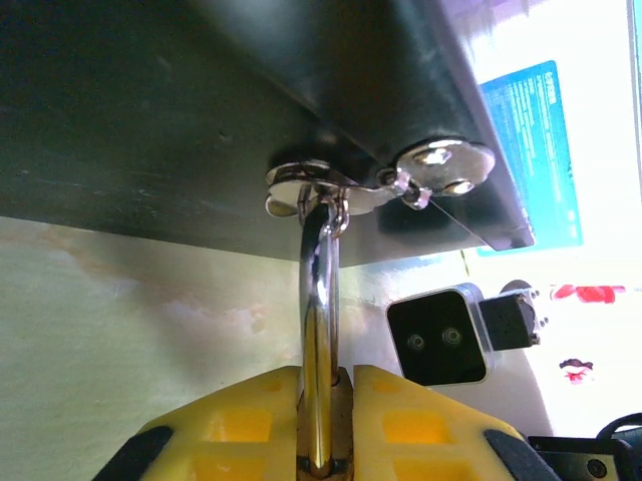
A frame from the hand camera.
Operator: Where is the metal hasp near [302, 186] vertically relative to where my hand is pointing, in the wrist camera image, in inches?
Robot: Up: 1.9 in.
